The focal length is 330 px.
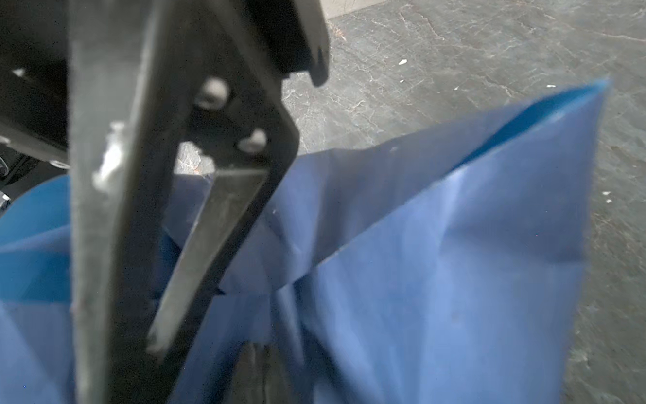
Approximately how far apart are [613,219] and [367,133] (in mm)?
181

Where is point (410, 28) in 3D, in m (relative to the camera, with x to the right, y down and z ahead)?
(0.109, -0.209, 0.431)

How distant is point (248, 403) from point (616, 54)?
431 millimetres

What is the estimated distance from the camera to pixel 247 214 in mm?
85

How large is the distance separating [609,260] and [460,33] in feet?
0.890

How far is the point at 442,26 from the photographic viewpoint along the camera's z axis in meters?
0.421

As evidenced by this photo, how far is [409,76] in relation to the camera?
1.231 feet

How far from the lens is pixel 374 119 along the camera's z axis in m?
0.346

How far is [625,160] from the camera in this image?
28.5 cm

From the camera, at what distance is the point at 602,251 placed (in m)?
0.249

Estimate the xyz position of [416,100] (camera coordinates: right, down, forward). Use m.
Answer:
(0.093, -0.099, 0.353)

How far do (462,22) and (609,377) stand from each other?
356mm

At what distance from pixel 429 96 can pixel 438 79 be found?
0.089 ft

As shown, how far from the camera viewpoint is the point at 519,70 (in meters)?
0.357

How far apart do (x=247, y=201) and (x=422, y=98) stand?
12.21 inches

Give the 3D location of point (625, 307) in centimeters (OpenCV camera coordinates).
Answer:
(16.9, 5.4, 23.0)

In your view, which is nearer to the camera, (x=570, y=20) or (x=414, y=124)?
(x=414, y=124)

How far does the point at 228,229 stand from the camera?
8.3 centimetres

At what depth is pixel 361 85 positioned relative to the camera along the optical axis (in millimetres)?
379
